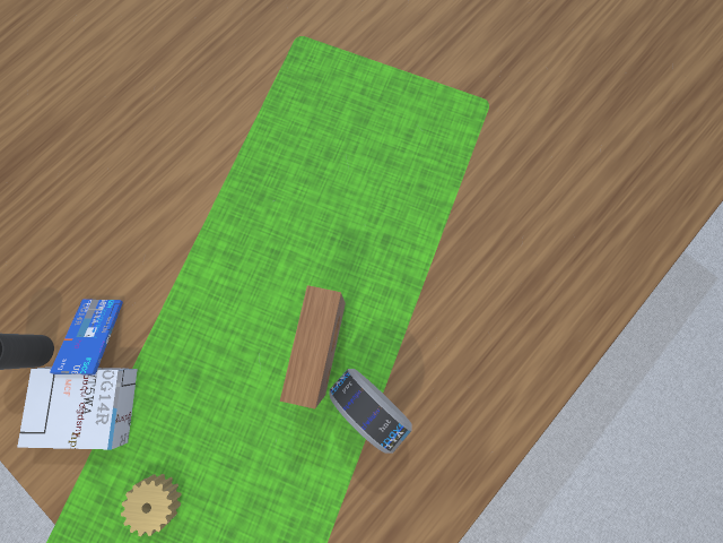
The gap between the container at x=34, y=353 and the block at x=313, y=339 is 279 mm.
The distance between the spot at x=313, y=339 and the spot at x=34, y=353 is 312 mm.
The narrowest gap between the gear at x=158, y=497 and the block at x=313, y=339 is 157 mm.
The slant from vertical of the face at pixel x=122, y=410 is 1 deg.
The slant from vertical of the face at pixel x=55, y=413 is 90 deg.
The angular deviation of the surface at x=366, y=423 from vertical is 89 deg.
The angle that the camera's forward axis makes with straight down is 11 deg.
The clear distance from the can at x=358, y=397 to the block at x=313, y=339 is 6 mm.
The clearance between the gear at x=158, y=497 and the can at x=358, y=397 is 190 mm.
